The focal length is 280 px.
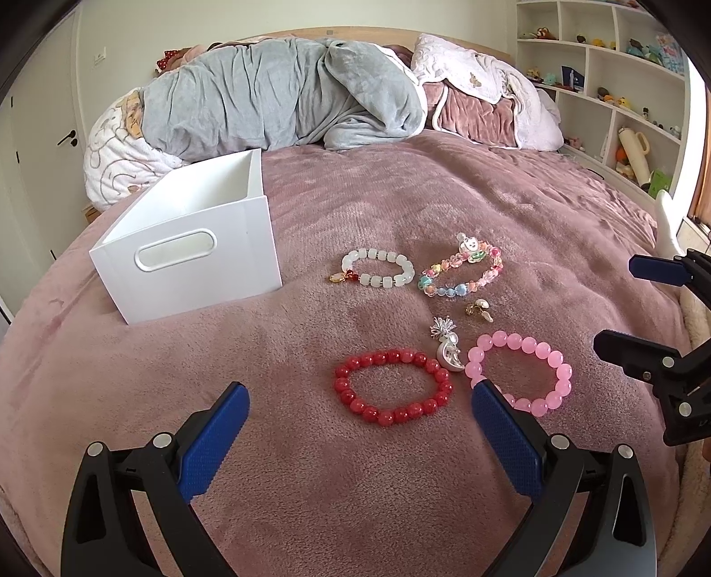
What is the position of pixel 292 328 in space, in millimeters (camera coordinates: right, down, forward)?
(-51, 31, 215)

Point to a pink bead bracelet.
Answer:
[518,372]

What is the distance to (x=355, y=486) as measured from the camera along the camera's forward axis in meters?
0.121

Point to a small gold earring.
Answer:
(479, 309)

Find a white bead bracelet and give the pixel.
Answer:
[378, 269]

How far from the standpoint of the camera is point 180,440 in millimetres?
62

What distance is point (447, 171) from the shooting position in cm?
45.2

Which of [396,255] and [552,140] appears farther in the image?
[552,140]

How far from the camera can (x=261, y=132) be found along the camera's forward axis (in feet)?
2.249

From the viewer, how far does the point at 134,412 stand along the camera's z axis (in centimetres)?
14.8

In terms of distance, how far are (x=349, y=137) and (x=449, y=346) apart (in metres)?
0.636

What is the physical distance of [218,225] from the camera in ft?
0.691

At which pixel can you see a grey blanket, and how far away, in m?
(283, 94), 0.637 m

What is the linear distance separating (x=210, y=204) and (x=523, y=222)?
0.513 m

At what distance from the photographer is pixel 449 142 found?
0.546m

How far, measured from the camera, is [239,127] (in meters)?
0.644

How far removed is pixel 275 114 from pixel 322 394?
0.794 meters

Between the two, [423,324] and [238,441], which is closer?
[238,441]

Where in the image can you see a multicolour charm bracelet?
(461, 272)

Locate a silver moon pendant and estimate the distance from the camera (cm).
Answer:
[448, 345], 18.7 cm

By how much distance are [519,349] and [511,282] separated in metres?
0.074

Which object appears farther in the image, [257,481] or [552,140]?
[552,140]

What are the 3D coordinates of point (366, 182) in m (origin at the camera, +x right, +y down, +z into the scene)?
(0.017, -0.174, 0.428)
